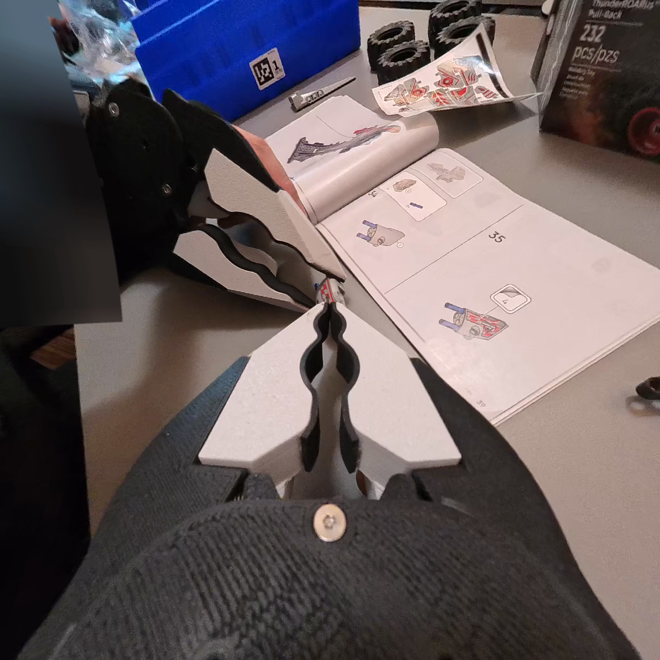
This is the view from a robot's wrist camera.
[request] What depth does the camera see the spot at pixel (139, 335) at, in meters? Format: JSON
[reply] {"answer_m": 0.240}
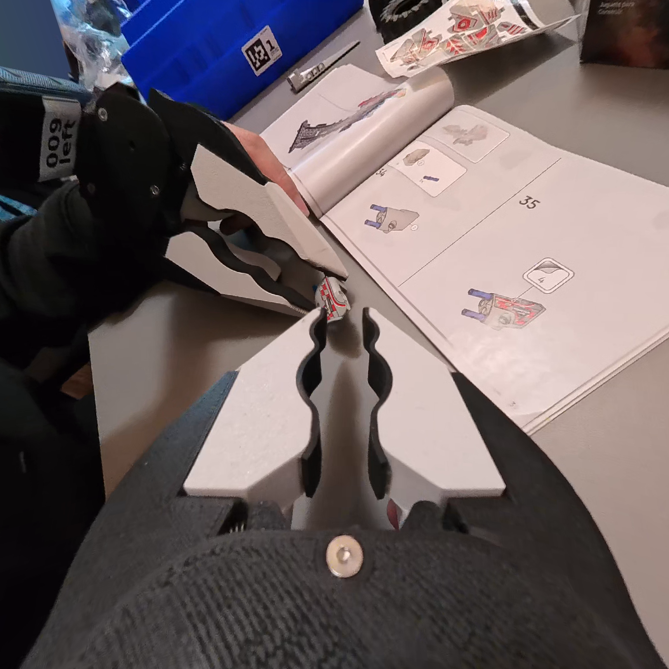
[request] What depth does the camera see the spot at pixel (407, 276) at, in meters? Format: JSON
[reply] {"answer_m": 0.183}
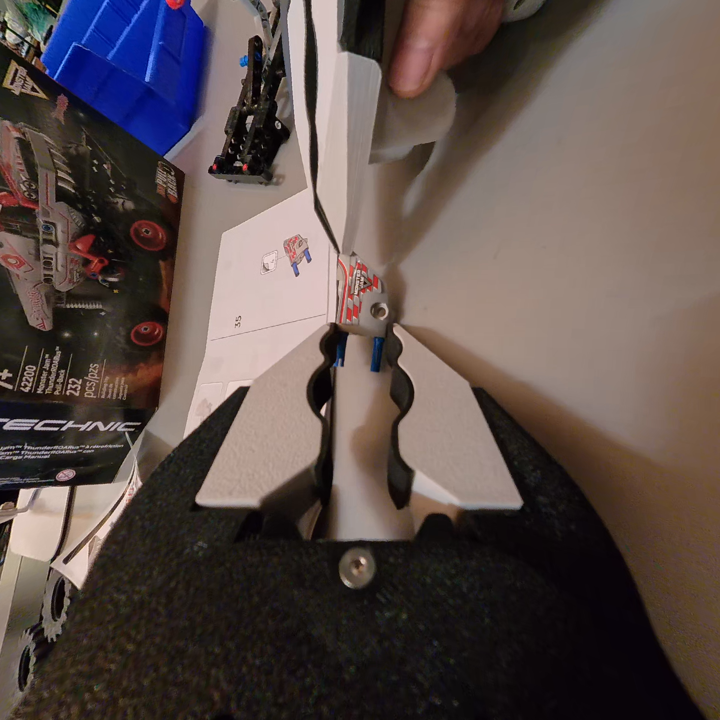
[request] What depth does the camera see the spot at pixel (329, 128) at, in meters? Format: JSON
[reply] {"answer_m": 0.109}
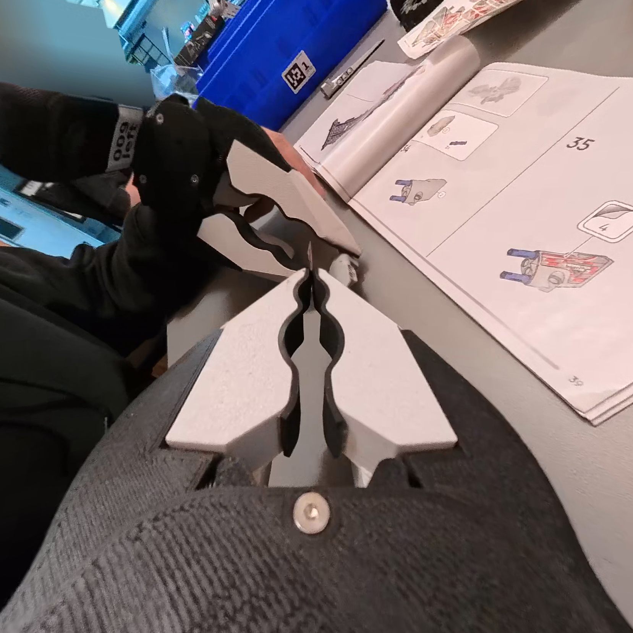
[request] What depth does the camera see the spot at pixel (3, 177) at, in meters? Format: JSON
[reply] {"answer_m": 3.858}
